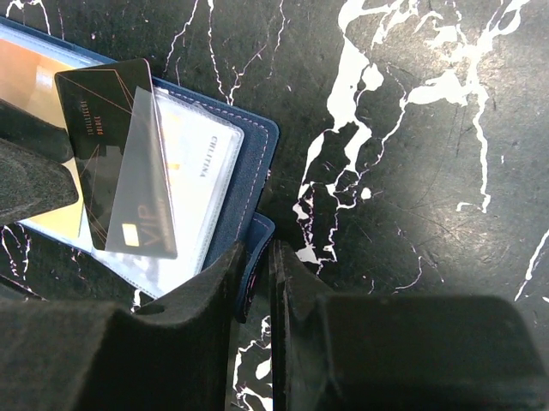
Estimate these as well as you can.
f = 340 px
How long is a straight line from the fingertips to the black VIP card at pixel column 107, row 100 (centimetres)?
8.9
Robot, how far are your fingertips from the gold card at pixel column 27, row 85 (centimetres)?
13.0
